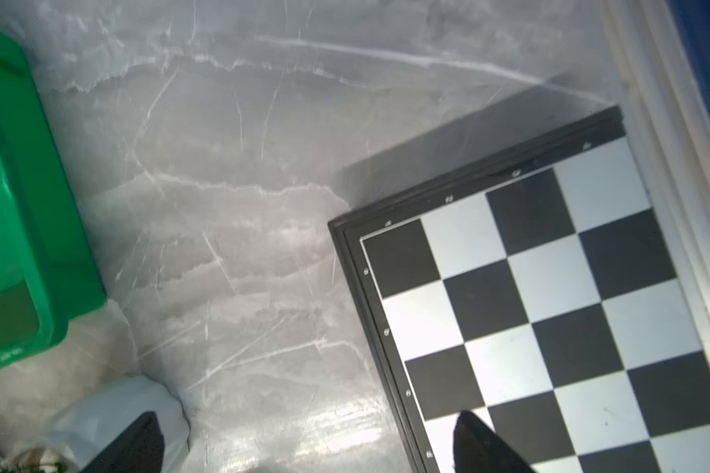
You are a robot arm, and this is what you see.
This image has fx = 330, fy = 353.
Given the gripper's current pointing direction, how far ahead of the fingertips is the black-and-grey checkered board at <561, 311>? About 3 inches.
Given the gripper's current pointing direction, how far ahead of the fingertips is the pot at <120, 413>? About 4 inches.
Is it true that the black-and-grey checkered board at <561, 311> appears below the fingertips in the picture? No.
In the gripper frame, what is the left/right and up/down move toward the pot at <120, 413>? The sideways and vertical offset from the gripper's axis to the pot at <120, 413> is 5 inches to the left and 4 inches down.
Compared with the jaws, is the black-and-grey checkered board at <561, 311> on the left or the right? Pretty sure it's right.
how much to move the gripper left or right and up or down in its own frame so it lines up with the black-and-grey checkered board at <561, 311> It's 5 inches to the right and 1 inch down in the gripper's frame.
